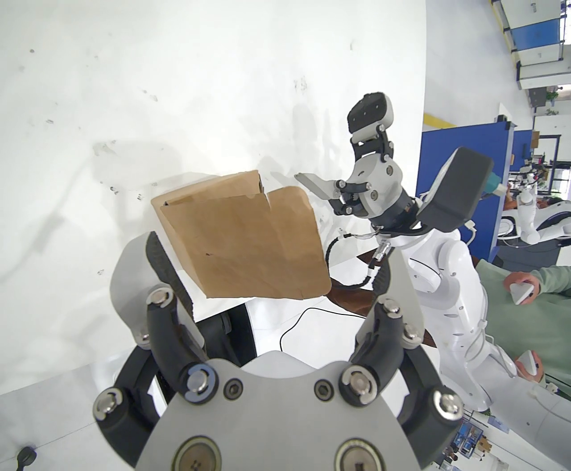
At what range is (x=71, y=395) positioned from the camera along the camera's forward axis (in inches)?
27.79

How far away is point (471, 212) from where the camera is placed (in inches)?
6.12

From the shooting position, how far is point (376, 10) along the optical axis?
1.118 feet

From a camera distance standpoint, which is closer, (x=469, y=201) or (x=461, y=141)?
(x=469, y=201)

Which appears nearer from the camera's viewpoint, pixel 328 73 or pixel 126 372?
pixel 126 372

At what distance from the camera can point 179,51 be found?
0.191m

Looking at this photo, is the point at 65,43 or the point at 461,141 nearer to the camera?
the point at 65,43

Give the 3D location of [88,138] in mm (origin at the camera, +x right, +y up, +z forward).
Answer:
(-156, 84, 166)

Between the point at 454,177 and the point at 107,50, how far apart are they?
0.991 feet

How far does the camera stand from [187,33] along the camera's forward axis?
19.2 cm

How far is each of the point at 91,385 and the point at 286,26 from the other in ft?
3.890

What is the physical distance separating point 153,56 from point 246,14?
0.396 feet

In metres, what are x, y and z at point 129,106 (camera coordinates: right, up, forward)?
(-0.130, 0.117, 0.178)

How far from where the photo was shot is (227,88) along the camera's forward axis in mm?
225

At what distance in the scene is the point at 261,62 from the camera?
24.2cm

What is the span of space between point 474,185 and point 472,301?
22.3 cm

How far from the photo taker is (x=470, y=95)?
8.385ft
